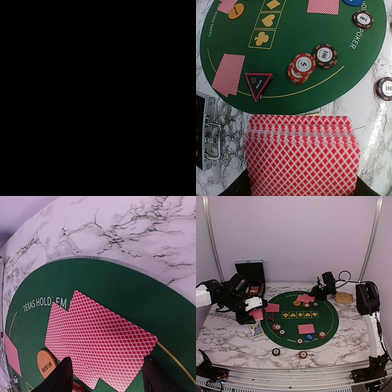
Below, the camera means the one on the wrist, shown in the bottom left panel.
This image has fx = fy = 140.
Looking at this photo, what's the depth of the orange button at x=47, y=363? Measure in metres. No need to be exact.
Roughly 0.16m.
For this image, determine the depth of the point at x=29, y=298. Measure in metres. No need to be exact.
About 0.20m.
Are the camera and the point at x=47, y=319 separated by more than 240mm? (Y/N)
N
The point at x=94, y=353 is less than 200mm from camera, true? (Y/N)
Y
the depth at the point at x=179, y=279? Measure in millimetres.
That's 85mm.
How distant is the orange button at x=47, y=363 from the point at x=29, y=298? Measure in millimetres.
Close to 100mm.
